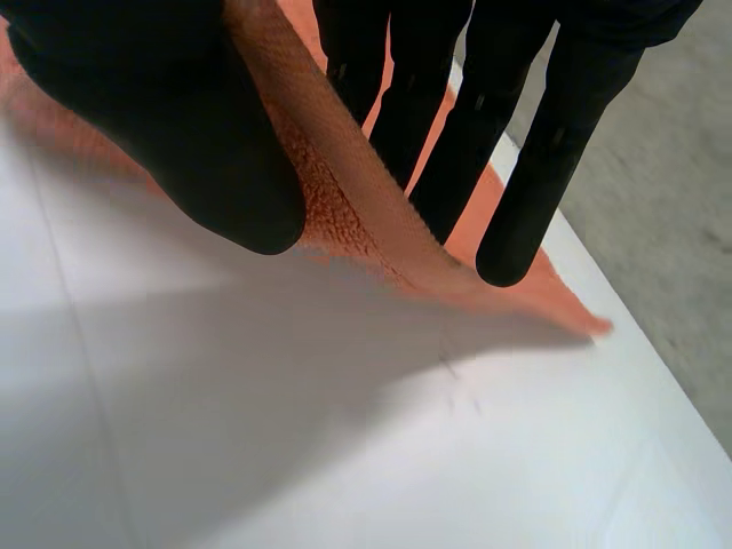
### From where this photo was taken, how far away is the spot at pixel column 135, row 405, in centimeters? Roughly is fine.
Approx. 20 cm.

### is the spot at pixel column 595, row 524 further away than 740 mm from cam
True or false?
False.

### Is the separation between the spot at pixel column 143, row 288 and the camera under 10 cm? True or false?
False.

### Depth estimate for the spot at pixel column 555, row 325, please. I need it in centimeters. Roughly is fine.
Approx. 41 cm.

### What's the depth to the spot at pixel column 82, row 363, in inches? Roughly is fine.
Approx. 8 in.

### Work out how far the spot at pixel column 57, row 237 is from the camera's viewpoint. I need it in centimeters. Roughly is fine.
Approx. 22 cm.

